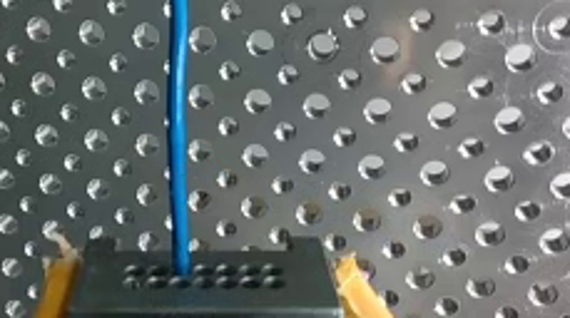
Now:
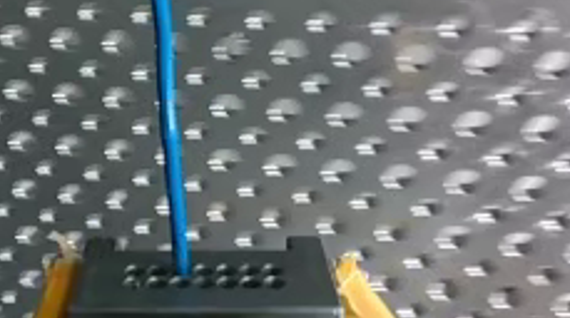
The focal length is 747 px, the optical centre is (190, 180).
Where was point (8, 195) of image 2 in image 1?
[78, 194]
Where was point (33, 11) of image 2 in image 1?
[113, 5]
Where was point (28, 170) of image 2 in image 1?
[101, 169]
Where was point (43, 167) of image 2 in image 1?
[117, 166]
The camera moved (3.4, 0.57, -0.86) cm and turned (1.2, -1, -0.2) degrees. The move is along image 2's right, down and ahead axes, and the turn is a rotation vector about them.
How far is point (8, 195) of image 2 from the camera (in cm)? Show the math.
In image 1: (78, 194)
Lens distortion: small
With the camera's turn undone = (78, 194) rotated by (-1.2, 1, 0.2) degrees = (91, 209)
Disparity in x = 91 − 8 = 83 px
Pixels from centre = 91 − 190 = -99 px
Depth = (focal length × move right − pixels from centre × move ahead) ÷ disparity = (747 × 3.4 − (-99) × (-0.86)) ÷ 83 = (2539.8 − 85.14) ÷ 83 = 2454.66 ÷ 83 = 29.6 cm
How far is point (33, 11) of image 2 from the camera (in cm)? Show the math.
In image 1: (113, 5)
Lens distortion: small
With the camera's turn undone = (113, 5) rotated by (-1.2, 1, 0.2) degrees = (127, 21)
Disparity in x = 127 − 33 = 94 px
Pixels from centre = 127 − 190 = -63 px
Depth = (focal length × move right − pixels from centre × move ahead) ÷ disparity = (747 × 3.4 − (-63) × (-0.86)) ÷ 94 = (2539.8 − 54.18) ÷ 94 = 2485.62 ÷ 94 = 26.4 cm
